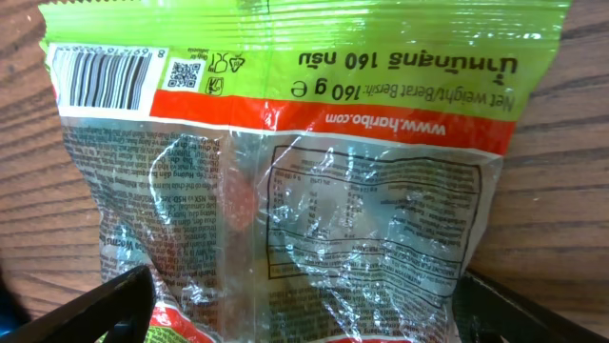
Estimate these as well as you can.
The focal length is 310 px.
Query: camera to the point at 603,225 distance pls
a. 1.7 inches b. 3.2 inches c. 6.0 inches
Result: b
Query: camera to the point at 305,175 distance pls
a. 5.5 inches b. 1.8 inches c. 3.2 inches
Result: c
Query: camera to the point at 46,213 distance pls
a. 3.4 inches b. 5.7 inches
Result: b
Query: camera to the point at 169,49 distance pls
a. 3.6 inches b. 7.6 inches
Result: a
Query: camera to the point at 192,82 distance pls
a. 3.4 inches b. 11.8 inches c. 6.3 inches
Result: a
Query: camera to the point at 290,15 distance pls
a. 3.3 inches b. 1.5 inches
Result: a
